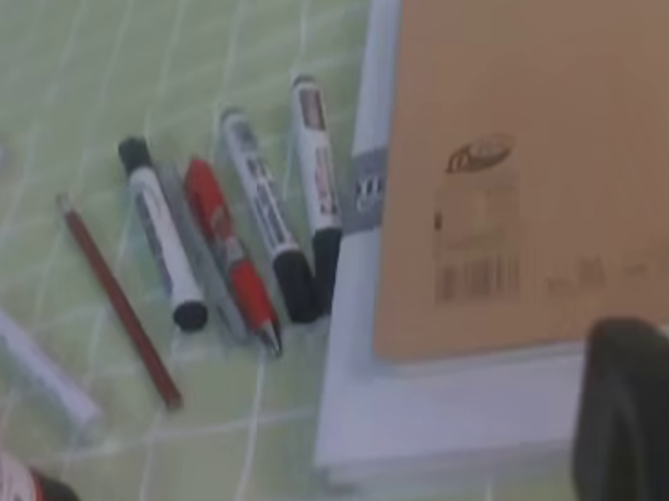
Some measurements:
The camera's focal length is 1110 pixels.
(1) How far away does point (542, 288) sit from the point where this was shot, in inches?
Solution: Around 14.0 in
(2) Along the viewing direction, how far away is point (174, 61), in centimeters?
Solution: Around 61.3 cm
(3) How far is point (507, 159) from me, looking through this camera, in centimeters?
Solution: Around 39.4 cm
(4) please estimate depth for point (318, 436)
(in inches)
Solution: Around 14.7 in
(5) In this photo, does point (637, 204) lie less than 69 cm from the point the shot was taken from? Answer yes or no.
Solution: Yes
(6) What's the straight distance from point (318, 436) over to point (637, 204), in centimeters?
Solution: Around 12.7 cm
